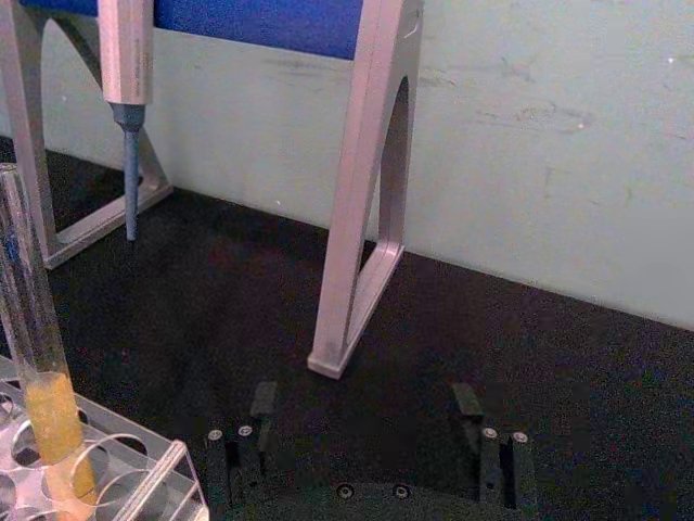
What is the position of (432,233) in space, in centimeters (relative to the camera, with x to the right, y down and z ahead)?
(8.6, -2.6, 41.9)

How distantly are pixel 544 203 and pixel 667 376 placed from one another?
0.164 metres

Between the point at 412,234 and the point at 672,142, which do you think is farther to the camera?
the point at 412,234

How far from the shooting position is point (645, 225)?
1.126 ft

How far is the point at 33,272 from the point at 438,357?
0.264 metres

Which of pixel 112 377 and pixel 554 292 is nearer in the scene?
pixel 112 377

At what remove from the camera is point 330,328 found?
11.54 inches

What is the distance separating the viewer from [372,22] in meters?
0.214

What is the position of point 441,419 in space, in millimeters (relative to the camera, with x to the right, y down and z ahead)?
(66, 108, 289)

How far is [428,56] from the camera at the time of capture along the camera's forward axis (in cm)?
33.2

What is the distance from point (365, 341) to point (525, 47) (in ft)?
0.813

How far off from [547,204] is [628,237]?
0.071 meters

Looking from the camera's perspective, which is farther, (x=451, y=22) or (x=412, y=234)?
(x=412, y=234)

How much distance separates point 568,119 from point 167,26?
0.289m

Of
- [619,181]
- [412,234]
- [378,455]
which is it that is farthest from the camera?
[412,234]

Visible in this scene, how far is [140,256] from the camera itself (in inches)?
15.83

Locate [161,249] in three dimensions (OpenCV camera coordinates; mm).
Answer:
(-178, -11, 413)

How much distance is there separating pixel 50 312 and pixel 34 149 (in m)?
0.231

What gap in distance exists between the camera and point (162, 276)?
1.254ft

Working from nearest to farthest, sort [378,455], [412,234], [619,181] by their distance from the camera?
[378,455] < [619,181] < [412,234]

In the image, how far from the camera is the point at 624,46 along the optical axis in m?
0.285

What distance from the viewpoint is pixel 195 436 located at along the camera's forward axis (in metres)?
0.268

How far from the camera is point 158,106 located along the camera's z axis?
1.499 feet
